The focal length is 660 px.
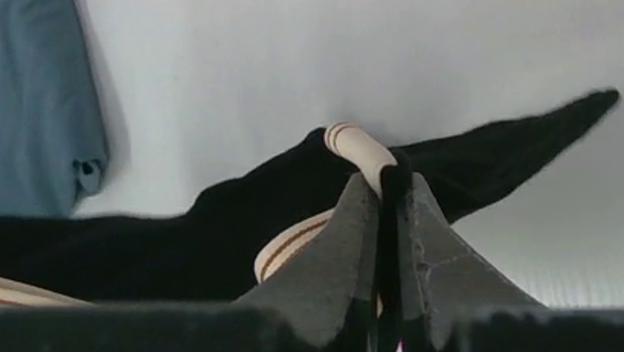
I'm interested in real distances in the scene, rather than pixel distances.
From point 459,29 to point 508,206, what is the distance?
93 mm

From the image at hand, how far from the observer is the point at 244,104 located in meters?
0.416

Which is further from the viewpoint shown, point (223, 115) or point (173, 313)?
point (223, 115)

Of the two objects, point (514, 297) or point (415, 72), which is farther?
point (415, 72)

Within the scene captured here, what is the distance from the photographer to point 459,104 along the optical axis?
1.077ft

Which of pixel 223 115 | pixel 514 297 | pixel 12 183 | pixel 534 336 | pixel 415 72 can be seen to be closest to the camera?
pixel 534 336

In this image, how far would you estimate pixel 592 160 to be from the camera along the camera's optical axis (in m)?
0.288

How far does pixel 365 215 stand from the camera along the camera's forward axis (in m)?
0.114

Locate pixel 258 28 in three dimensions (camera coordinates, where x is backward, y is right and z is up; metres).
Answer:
(-0.411, -0.032, 0.092)

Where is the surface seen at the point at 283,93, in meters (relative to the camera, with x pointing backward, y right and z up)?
(-0.398, -0.016, 0.050)

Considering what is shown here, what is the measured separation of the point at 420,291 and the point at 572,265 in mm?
239

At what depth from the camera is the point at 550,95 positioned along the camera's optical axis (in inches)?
11.81

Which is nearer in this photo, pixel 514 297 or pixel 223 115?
pixel 514 297

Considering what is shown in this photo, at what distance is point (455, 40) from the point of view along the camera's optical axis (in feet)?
1.083

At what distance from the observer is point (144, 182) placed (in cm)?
46.9

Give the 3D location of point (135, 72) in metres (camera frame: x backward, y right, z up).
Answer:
(-0.478, -0.123, 0.074)

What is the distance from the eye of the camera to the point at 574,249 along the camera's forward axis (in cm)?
29.4

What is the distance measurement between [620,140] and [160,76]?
0.305 metres

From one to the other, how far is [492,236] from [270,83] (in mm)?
166

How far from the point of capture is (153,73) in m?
0.467

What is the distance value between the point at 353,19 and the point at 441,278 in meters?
0.299

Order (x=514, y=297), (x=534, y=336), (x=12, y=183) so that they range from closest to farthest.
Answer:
(x=534, y=336) → (x=514, y=297) → (x=12, y=183)

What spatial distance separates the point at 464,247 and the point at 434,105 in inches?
9.74
